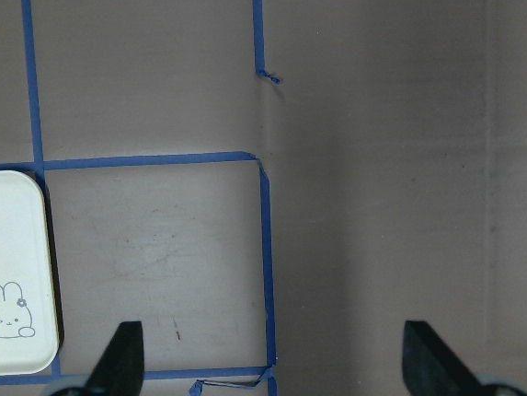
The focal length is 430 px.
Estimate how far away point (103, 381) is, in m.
0.11
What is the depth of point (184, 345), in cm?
47.2
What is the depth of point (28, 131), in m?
0.45
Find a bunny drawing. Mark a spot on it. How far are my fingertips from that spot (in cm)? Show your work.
Where the fingertips would meet: pixel (277, 329), depth ≈ 16.0 cm
Bunny drawing: pixel (5, 312), depth ≈ 46.7 cm
Ahead = object depth − fingertip depth = 46.7 − 16.0 = 30.7 cm
Right of the fingertips ≈ -27.5 cm
Down from the fingertips ≈ 9.1 cm
Distance = √(ahead² + right² + down²) = √(30.7² + (-27.5)² + 9.1²) = 42.2 cm
